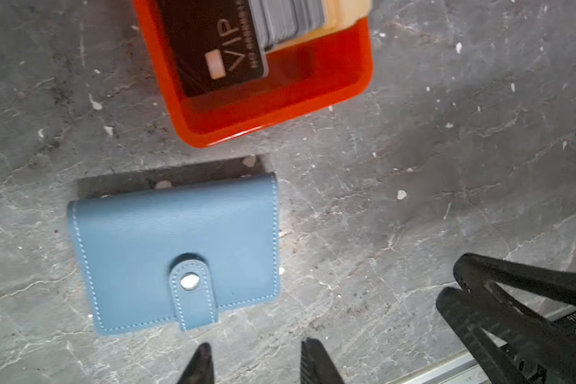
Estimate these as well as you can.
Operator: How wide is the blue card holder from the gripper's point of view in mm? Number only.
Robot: 105
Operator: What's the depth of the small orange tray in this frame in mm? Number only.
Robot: 176
